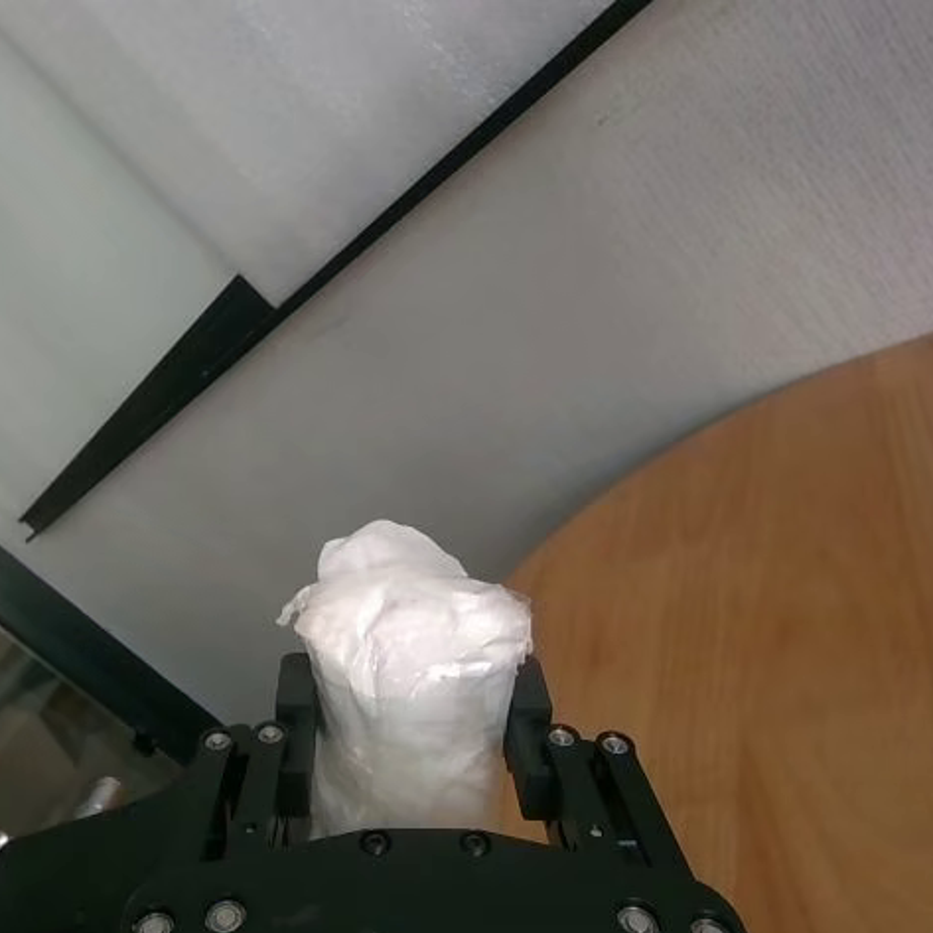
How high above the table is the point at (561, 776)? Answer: ~0.188 m.
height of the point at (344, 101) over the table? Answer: ~0.314 m.
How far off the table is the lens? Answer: ~0.281 m.
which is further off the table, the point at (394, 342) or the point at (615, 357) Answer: The point at (394, 342).
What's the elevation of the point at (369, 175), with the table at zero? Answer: ~0.271 m.
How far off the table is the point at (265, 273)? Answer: ~0.273 m.
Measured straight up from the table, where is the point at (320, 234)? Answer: ~0.266 m.
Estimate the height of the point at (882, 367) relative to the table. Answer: ~0.000 m.
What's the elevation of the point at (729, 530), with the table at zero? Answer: ~0.000 m.
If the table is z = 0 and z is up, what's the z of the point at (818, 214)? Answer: ~0.094 m.
